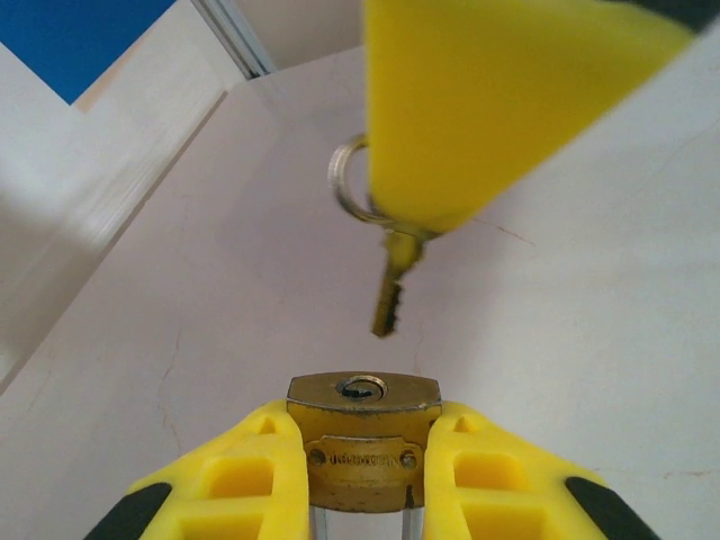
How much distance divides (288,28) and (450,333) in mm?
593

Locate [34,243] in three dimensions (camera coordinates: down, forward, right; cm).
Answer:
(-2.9, 48.9, -36.5)

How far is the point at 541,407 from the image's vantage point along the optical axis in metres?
0.208

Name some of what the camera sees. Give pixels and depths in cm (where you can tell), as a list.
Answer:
- brass padlock (362,450): 8.1 cm
- key (390,287)

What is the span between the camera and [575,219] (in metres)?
0.261

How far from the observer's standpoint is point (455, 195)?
0.207ft

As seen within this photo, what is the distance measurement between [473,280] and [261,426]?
0.208 meters

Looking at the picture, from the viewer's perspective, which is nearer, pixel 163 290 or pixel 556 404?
pixel 556 404

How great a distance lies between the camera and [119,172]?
0.566 meters

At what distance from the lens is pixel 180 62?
0.633m

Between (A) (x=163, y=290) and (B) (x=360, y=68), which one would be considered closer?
(A) (x=163, y=290)

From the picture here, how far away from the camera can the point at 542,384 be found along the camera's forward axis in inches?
8.44

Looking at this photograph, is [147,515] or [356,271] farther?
[356,271]

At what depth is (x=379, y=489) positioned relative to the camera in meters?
0.083

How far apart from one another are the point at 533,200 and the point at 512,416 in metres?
0.141

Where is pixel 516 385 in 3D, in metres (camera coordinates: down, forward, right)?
(0.058, 0.220, 0.078)

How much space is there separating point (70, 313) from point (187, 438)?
281 millimetres

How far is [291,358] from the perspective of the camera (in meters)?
0.298
